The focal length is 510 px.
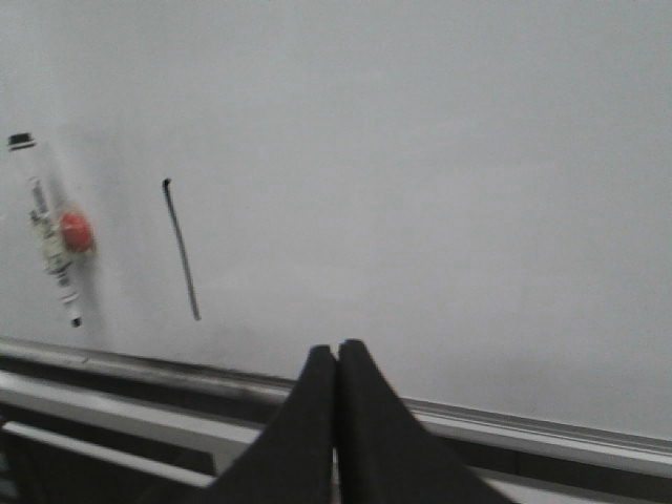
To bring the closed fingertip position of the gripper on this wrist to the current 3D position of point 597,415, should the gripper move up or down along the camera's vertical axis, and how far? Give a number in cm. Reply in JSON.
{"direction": "down", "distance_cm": 5.1}

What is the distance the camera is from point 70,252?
36.8cm

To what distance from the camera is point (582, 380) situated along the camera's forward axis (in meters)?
0.243

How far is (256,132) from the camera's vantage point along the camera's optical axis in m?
0.274

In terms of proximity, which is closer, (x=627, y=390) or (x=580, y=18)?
(x=580, y=18)

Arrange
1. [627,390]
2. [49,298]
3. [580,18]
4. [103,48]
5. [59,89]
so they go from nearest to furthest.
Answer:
[580,18], [627,390], [103,48], [59,89], [49,298]

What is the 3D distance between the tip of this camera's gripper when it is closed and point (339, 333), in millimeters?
181

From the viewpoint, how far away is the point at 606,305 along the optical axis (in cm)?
22.6

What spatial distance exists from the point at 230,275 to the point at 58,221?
0.137 m

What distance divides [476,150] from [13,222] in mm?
364

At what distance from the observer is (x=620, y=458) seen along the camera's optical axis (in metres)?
0.243

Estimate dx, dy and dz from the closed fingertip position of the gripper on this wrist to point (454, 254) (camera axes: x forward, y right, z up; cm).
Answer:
(13.1, 5.4, 2.5)

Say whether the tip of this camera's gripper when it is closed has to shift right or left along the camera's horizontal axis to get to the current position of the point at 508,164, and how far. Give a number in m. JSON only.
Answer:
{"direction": "right", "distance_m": 0.072}

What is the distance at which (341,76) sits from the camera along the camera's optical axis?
242 millimetres

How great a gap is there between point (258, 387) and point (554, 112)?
245 mm

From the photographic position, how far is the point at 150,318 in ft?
1.215

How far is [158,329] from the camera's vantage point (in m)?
0.371

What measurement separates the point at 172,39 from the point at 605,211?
23.0 cm

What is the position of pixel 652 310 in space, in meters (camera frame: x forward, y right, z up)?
(0.218, 0.131, -0.029)

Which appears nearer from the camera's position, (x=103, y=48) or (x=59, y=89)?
(x=103, y=48)

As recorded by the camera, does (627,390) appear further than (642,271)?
Yes

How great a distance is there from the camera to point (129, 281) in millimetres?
366

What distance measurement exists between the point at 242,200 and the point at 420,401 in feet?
0.499

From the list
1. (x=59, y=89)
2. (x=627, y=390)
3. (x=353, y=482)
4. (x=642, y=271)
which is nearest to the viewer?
(x=353, y=482)

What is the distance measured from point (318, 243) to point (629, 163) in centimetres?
15.0

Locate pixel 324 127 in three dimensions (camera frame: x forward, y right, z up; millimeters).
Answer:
(255, -8, 56)

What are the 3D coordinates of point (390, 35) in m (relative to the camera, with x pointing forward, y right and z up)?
(0.226, 0.022, 0.090)
